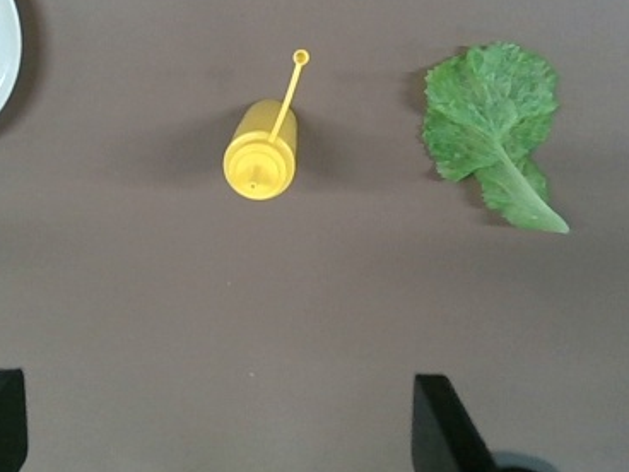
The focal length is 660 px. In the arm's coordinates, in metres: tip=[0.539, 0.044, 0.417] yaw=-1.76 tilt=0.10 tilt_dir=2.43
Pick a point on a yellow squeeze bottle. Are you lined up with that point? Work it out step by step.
Yellow squeeze bottle: at (258, 161)
Where the gripper would land: (269, 157)
Offset right in the image ≈ -0.007 m
Offset up in the image ≈ -0.002 m
Image right, in the arm's axes = (cos(yaw), sin(yaw)) = (cos(-1.76), sin(-1.76)) = (-0.188, -0.982)
Image up, in the arm's axes = (-sin(yaw), cos(yaw)) = (0.982, -0.188)
Move = offset right × image right + offset up × image up = -0.007 × (-0.188, -0.982) + (-0.002) × (0.982, -0.188) = (-0.001, 0.007) m
New position = tip + move = (0.539, 0.044) + (-0.001, 0.007) = (0.538, 0.051) m
Distance to move = √((-0.001)² + 0.007²) = 0.007 m
Lined up (within 0.02 m)? 0.007 < 0.02, so yes
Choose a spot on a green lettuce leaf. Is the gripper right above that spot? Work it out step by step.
Green lettuce leaf: at (491, 98)
Where the gripper would land: (269, 157)
Offset right in the image ≈ 0.177 m
Offset up in the image ≈ 0.021 m
Image right, in the arm's axes = (cos(yaw), sin(yaw)) = (cos(-1.76), sin(-1.76)) = (-0.188, -0.982)
Image up, in the arm's axes = (-sin(yaw), cos(yaw)) = (0.982, -0.188)
Move = offset right × image right + offset up × image up = 0.177 × (-0.188, -0.982) + 0.021 × (0.982, -0.188) = (-0.013, -0.178) m
New position = tip + move = (0.539, 0.044) + (-0.013, -0.178) = (0.526, -0.134) m
Distance to move = √((-0.013)² + (-0.178)²) = 0.178 m
Lined up (within 0.02 m)? 0.178 ≥ 0.02, so no
